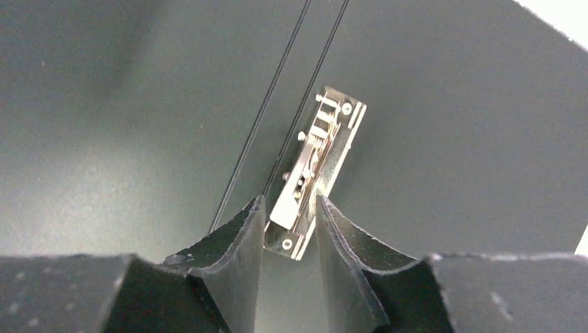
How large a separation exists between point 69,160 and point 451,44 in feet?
0.75

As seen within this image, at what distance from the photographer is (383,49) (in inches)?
7.03

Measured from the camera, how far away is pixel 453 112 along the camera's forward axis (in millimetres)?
193

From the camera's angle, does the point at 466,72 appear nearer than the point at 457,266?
No

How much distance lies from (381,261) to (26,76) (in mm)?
180

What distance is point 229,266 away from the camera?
2.68 inches

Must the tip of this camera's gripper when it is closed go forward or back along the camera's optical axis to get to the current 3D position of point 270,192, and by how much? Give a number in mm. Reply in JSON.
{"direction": "forward", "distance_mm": 25}

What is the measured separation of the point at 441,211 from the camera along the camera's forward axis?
0.652 feet

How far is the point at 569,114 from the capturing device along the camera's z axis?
211 millimetres

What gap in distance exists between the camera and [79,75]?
0.15 metres

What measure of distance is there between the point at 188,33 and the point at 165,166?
7.1cm

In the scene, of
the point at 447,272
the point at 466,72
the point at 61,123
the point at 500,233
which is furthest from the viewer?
the point at 500,233

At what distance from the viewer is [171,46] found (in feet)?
0.51

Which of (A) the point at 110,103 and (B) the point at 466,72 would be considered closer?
(A) the point at 110,103

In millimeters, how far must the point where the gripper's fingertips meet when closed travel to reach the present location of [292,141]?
40

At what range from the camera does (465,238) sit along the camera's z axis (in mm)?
205

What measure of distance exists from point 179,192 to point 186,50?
0.08 m

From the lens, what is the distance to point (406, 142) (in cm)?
18.8

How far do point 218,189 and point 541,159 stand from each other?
0.732ft

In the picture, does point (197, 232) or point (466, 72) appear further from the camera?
point (466, 72)

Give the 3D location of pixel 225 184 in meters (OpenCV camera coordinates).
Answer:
(-0.038, 0.009, 0.169)

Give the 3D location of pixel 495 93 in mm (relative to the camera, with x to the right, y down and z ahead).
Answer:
(135, -49, 197)

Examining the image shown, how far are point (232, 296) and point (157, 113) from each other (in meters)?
0.12

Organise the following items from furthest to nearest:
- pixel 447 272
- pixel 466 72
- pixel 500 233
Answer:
pixel 500 233, pixel 466 72, pixel 447 272

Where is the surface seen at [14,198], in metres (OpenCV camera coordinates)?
(-0.140, 0.015, 0.149)

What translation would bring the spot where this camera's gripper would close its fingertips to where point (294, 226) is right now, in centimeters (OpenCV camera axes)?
(0.2, 1.8, 2.9)

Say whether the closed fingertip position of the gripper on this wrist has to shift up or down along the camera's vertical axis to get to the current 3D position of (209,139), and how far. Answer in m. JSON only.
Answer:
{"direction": "up", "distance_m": 0.032}
